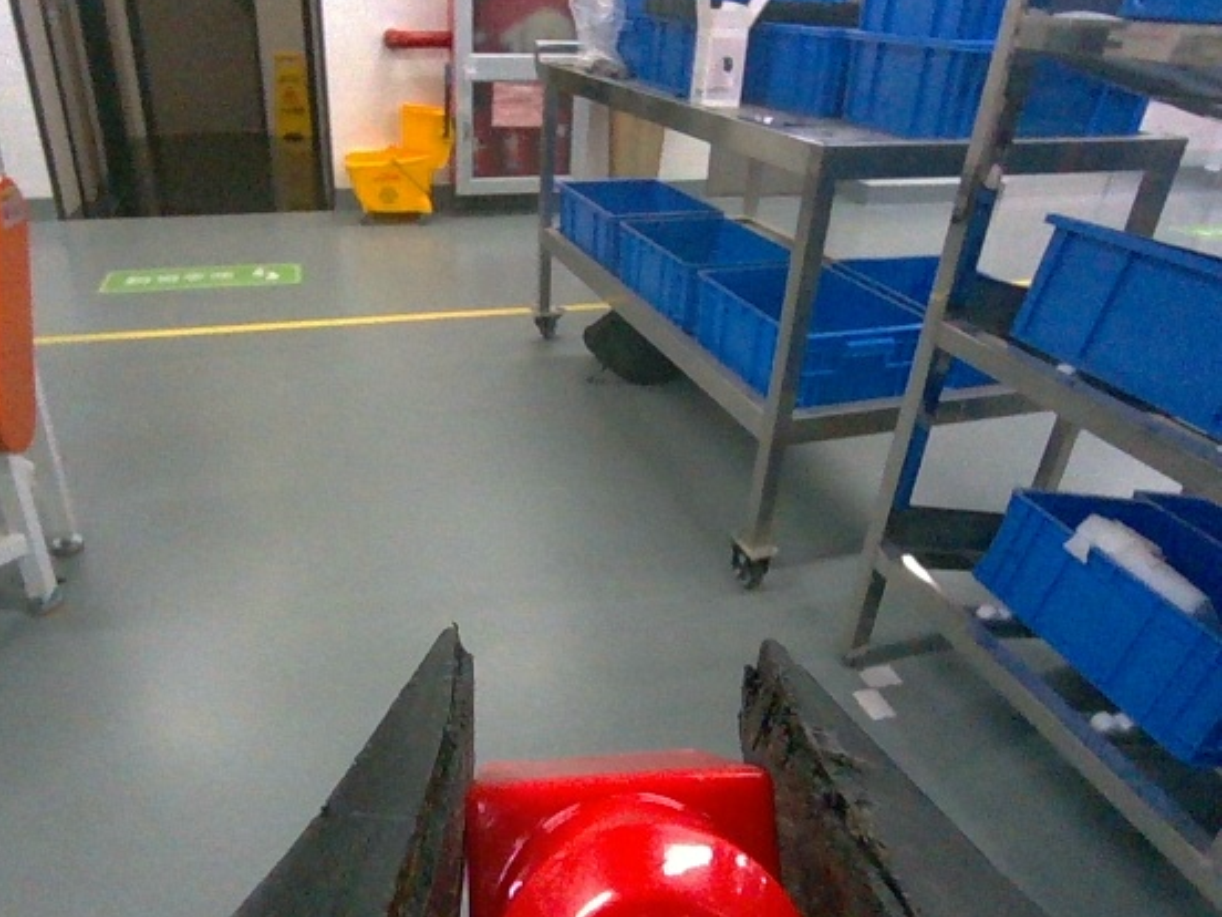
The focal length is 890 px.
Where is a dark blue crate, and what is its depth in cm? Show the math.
Position in the image: (1121, 306)
Endpoints: (1115, 387), (1163, 244)
Apparent size = √((1163 - 1115)² + (387 - 244)²) = 151 px
Actual size ≈ 17.7 cm
Distance = focal length · actual size / apparent size = 890 · 17.7 / 151 = 104.3 cm
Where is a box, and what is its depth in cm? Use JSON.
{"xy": [860, 351], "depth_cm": 170.3}
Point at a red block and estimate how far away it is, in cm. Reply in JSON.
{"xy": [625, 862], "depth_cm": 7.3}
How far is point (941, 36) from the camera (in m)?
1.56
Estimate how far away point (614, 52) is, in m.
2.51
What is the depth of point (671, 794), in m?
0.09
